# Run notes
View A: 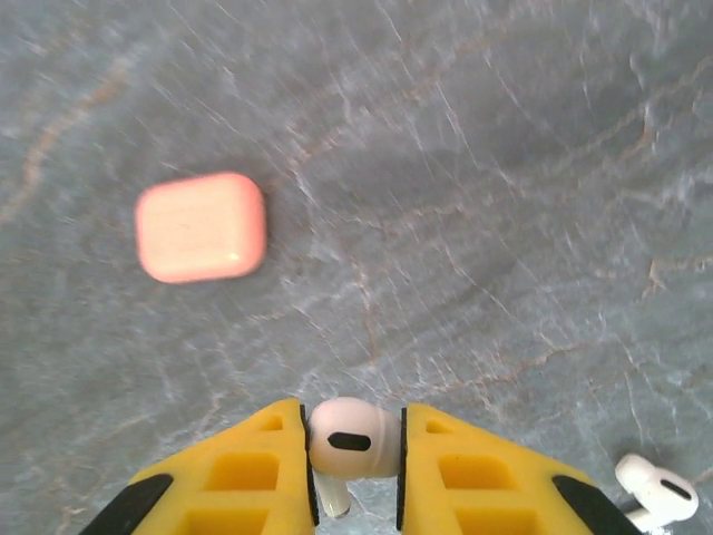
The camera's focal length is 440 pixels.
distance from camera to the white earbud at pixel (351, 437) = 0.079m
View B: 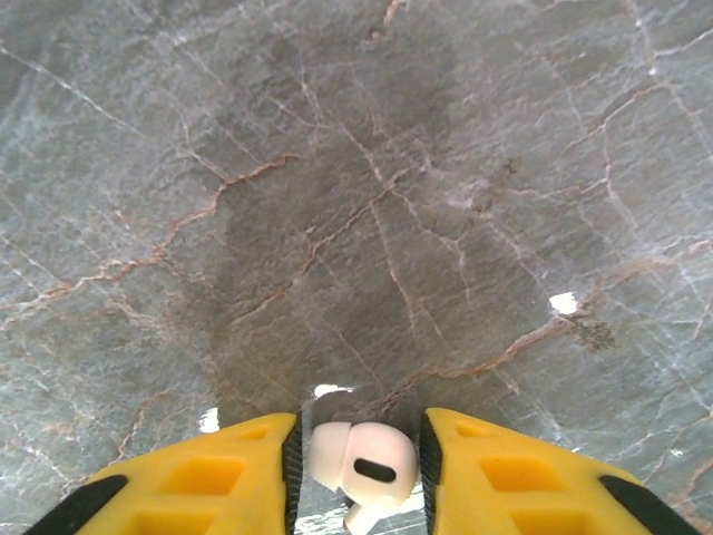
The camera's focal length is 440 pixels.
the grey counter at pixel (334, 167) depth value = 0.074m
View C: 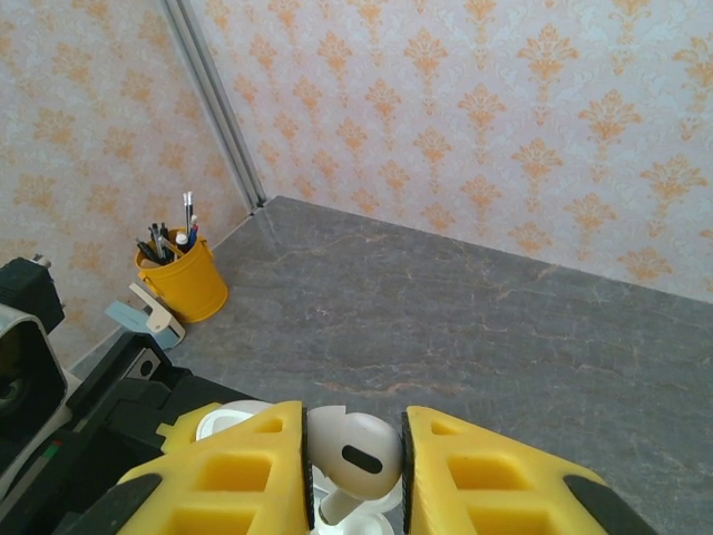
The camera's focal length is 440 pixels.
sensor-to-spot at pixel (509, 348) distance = 0.529m
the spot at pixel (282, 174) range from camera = 0.860m
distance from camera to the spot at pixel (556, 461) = 0.067m
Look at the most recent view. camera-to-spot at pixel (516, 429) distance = 0.455m
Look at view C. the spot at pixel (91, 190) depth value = 0.681m
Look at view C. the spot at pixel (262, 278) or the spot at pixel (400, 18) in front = The spot at pixel (400, 18)
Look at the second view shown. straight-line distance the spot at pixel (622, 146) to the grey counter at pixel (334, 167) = 0.049m
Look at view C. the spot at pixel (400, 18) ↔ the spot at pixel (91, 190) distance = 0.530m
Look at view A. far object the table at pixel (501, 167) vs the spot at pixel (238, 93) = The spot at pixel (238, 93)
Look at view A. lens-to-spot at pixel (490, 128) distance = 0.173m
